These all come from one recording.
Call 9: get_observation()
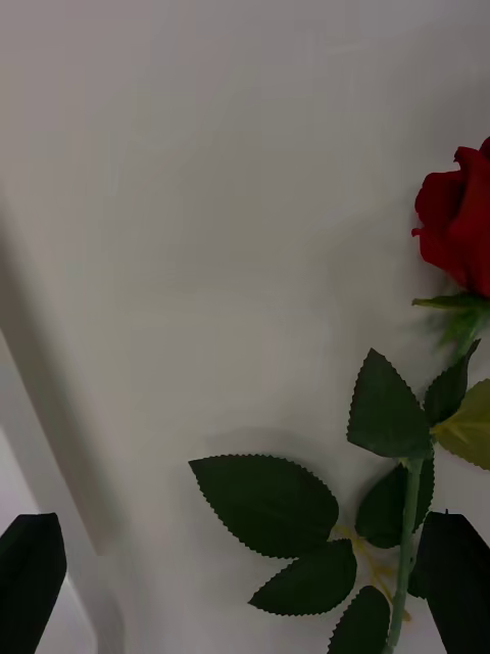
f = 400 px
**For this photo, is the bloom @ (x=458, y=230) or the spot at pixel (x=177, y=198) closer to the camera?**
The bloom @ (x=458, y=230).

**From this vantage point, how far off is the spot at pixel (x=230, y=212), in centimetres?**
19.0 cm.

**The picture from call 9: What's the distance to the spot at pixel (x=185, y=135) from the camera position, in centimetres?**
18.5 cm.

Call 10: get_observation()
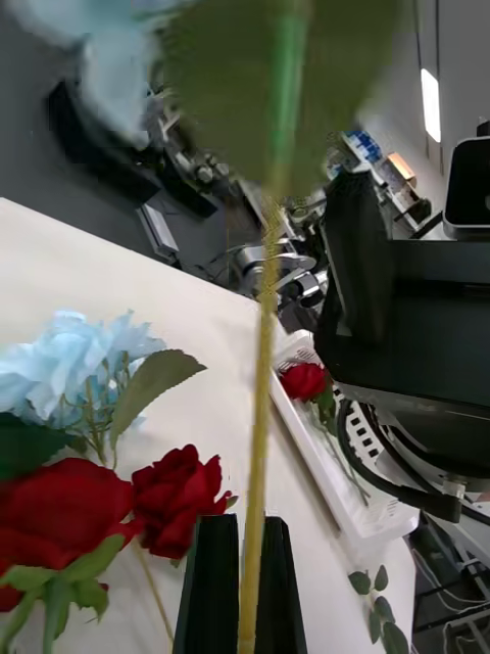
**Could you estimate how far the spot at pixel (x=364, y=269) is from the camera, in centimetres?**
13.8 cm.

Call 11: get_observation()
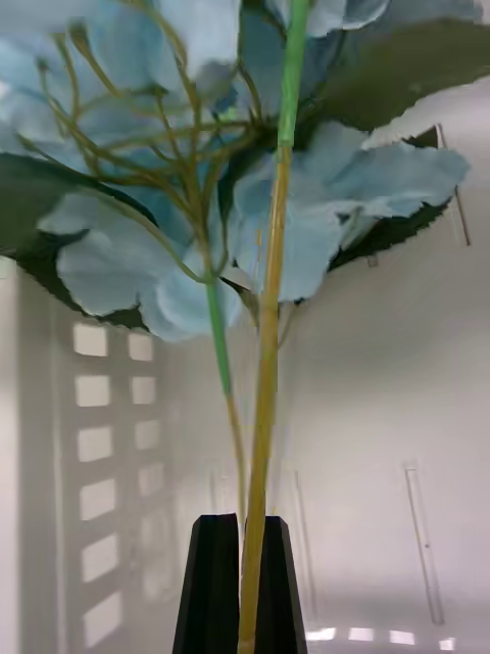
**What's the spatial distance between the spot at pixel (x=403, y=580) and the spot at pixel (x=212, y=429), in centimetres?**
12.3 cm.

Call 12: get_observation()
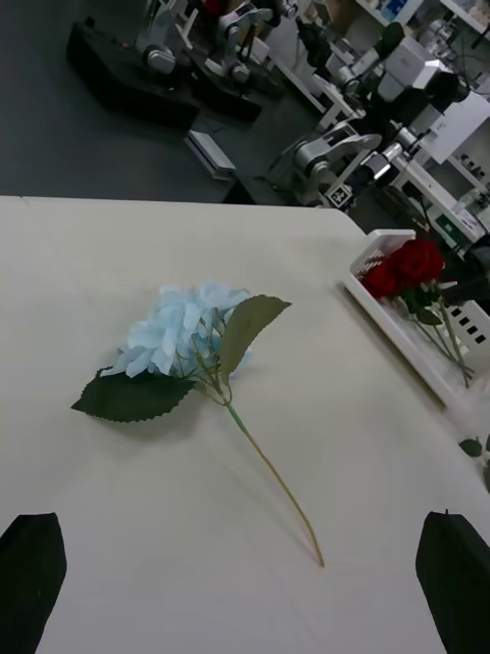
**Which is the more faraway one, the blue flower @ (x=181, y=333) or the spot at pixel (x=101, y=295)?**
The spot at pixel (x=101, y=295).

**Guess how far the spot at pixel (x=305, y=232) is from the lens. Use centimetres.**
87.2 cm.

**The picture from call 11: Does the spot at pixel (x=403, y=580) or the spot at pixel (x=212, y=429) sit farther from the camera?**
The spot at pixel (x=212, y=429).

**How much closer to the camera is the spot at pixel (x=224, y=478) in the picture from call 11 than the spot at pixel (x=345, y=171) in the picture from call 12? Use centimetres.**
202.0 cm.

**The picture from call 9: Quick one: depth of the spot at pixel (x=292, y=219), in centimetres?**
19.1 cm.

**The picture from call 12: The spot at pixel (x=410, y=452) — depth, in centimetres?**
56.9 cm.

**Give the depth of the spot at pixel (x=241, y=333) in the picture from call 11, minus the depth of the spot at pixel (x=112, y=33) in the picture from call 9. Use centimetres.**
6.2 cm.

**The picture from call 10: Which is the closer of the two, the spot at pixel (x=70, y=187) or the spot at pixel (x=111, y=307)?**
The spot at pixel (x=111, y=307).

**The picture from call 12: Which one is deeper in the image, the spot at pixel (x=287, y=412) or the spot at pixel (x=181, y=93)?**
The spot at pixel (x=181, y=93).

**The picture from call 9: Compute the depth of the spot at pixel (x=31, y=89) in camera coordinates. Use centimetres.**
18.1 cm.

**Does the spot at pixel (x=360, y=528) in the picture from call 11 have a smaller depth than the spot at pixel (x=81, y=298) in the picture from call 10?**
Yes.

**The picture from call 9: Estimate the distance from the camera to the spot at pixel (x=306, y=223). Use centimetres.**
19.2 cm.

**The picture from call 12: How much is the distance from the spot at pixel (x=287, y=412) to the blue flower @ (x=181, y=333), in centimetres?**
19.8 cm.

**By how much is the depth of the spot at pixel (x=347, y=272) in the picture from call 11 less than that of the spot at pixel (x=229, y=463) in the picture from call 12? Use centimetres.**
15.3 cm.

